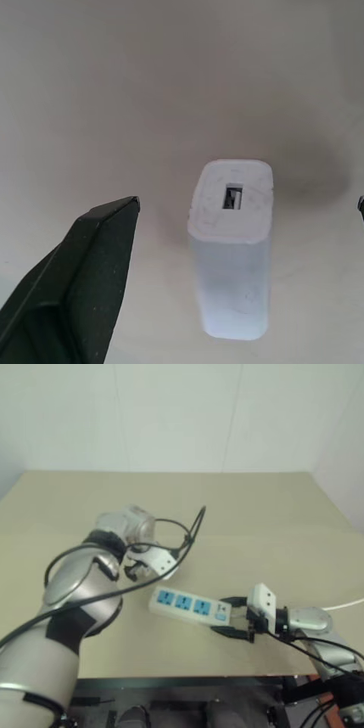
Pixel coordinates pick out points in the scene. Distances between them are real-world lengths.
The distance of the spot at pixel (193, 225) from the spot at pixel (307, 28) is about 0.06 metres.
The distance of the spot at pixel (232, 113) from the white charger @ (231, 245) is about 0.04 metres.
The distance of the spot at pixel (261, 170) from the spot at pixel (257, 95) is about 0.02 metres.
The distance of the spot at pixel (95, 256) from the spot at pixel (247, 327) is about 0.06 metres.
The white charger @ (231, 245) lies at roughly 0.09 metres from the camera.
For the spot at pixel (95, 256) versus the spot at pixel (247, 327), the deeper object is the spot at pixel (247, 327).
